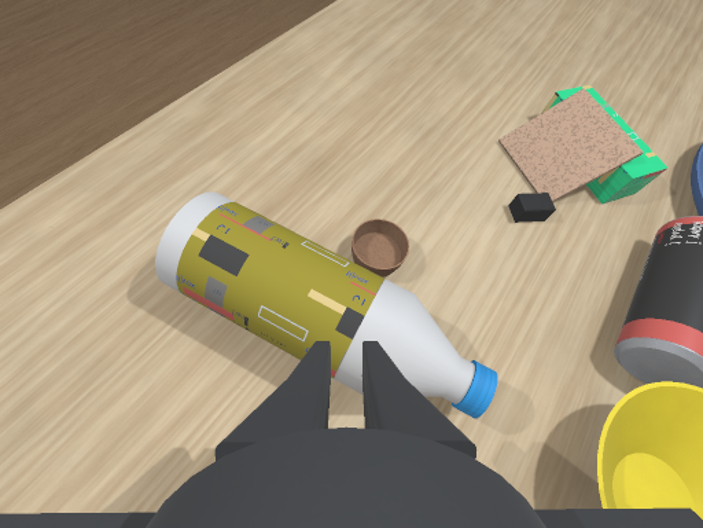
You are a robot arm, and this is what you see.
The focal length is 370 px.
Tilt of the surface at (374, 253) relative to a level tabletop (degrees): 0°
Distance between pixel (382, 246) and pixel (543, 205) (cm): 14 centimetres
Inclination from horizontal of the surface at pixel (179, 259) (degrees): 44°
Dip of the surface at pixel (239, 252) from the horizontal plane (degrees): 10°
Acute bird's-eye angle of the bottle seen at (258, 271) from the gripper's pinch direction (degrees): 28°
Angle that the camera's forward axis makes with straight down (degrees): 28°
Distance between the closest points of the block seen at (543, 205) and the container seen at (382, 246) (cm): 11 centimetres
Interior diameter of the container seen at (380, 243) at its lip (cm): 4 centimetres
